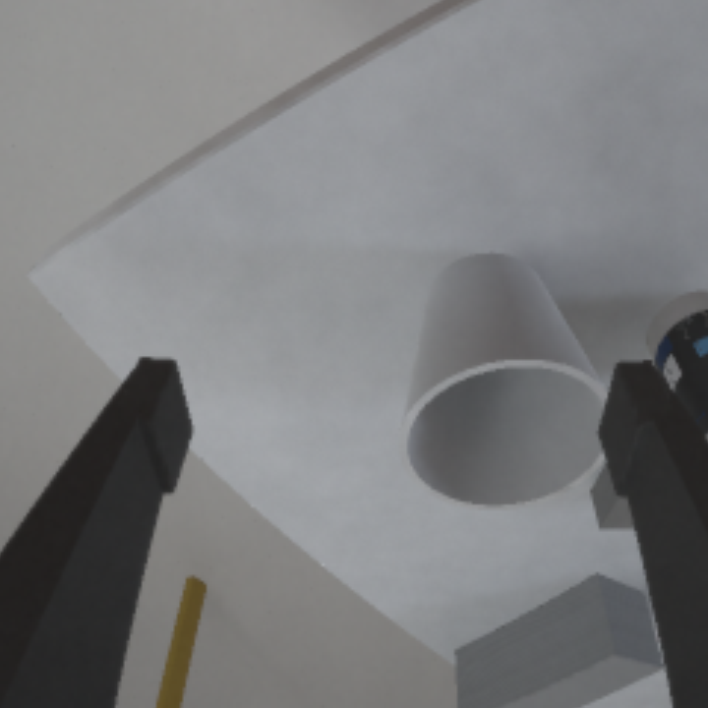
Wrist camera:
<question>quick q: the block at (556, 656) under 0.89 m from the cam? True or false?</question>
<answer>True</answer>
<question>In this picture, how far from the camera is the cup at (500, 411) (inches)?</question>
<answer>11.0 in</answer>
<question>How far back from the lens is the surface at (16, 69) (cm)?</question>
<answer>102.8 cm</answer>
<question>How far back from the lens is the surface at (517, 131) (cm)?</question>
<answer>24.0 cm</answer>
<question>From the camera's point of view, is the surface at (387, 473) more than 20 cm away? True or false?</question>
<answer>True</answer>
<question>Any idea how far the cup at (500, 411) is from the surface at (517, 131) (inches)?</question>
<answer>4.5 in</answer>
